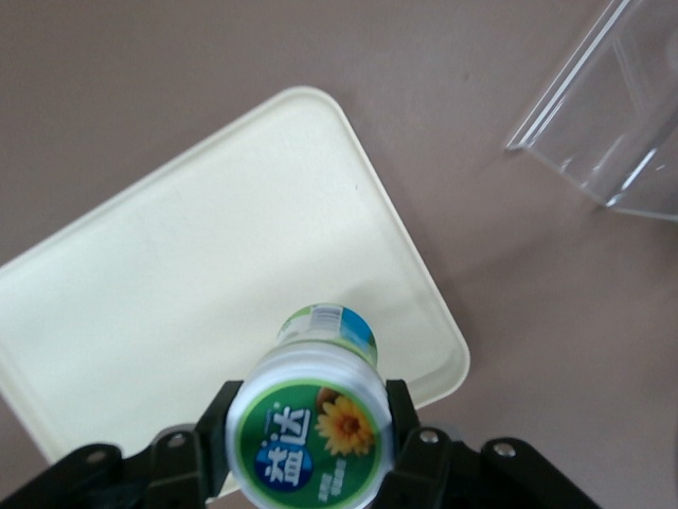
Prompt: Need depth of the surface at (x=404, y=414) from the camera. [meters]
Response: About 0.119 metres

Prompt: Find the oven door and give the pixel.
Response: Oven door not found

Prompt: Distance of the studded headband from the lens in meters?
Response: Not in frame

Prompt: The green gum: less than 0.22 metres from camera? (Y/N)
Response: Y

